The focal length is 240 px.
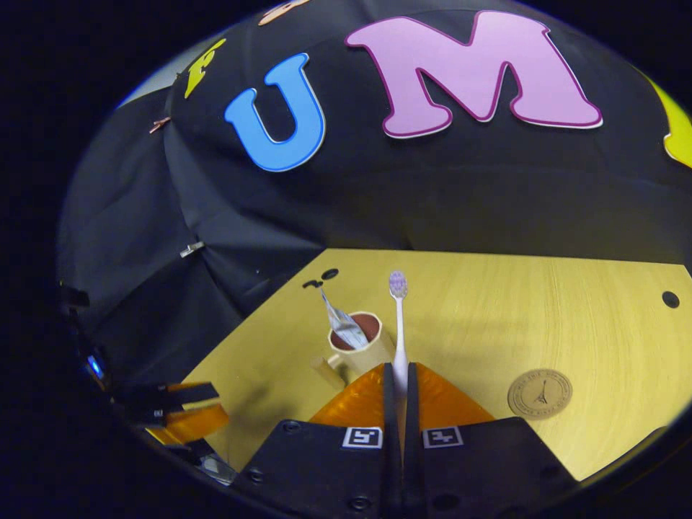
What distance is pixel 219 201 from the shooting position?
73.5cm

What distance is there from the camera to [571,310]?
0.232 m

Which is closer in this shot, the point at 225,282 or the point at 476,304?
the point at 476,304

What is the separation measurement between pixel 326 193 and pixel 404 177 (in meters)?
0.202

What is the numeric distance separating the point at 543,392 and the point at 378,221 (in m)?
0.505

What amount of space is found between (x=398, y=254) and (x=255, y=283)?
592mm

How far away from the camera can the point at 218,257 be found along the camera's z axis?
851 mm

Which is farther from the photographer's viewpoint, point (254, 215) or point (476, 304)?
point (254, 215)

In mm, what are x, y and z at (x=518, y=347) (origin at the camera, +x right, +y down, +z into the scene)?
(239, 145, 238)

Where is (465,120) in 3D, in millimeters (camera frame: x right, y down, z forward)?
(170, -251, 264)

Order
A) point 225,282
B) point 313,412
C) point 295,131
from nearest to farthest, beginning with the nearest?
point 313,412 < point 295,131 < point 225,282

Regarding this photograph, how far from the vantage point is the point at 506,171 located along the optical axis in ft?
0.952

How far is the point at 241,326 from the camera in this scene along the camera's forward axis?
1.726ft

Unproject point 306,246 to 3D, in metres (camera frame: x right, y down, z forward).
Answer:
(-0.129, -0.049, 0.746)

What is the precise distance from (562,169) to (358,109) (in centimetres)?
36.8

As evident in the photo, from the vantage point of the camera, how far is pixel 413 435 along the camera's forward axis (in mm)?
59

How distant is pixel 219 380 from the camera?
37.6 cm

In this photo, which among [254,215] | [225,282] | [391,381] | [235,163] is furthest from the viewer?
[225,282]

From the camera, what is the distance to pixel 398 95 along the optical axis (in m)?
0.279

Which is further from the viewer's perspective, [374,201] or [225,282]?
[225,282]

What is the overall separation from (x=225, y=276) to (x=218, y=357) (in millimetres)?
523

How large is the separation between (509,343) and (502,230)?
0.258 metres

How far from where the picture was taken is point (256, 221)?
0.740 metres
